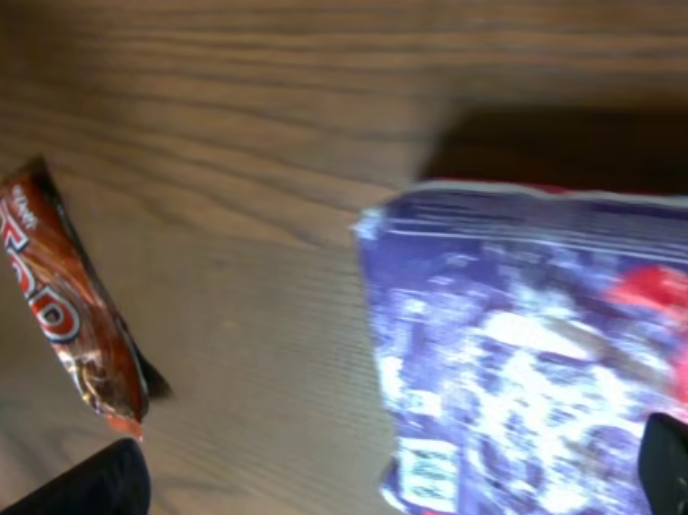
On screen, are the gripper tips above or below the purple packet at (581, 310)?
below
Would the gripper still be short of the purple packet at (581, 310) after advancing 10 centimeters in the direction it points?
nope
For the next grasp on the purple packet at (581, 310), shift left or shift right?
right
